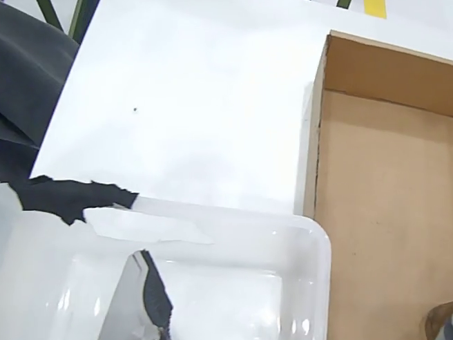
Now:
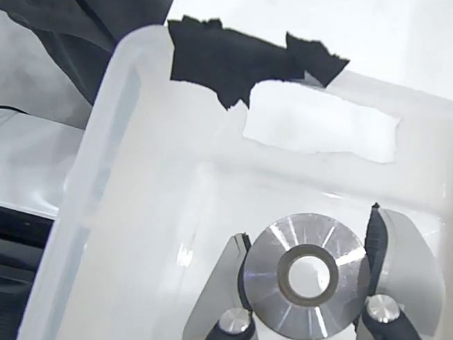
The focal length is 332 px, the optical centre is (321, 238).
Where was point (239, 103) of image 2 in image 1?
[76, 221]
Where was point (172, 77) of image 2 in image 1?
[24, 209]
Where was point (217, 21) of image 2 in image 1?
[44, 177]
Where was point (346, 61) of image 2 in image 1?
[136, 193]
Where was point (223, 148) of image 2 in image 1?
[89, 241]
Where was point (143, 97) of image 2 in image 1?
[3, 226]
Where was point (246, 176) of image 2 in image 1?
[114, 259]
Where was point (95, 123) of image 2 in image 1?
out of view
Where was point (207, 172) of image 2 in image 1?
[80, 259]
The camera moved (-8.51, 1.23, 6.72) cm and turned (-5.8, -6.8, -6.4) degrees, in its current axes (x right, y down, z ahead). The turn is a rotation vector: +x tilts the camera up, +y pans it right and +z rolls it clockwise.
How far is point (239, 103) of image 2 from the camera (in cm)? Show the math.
Same point in image 1: (76, 221)
Lens distortion: small
Without the rotation = (76, 221) rotated by (5.8, 6.8, 6.4) degrees = (134, 166)
Shift in x = 134 − 239 = -105 px
Pixels from centre = 134 − 321 = -187 px
Depth = (focal length × move right − pixels from centre × move ahead) ÷ shift = (332 × (-8.51) − (-187) × 6.72) ÷ (-105) = (-2825.32 − (-1256.64)) ÷ (-105) = -1568.68 ÷ (-105) = 14.9 cm
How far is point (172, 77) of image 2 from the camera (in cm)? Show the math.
Same point in image 1: (24, 209)
Lens distortion: too large to triangulate
Estimated depth ≈ 13.8 cm
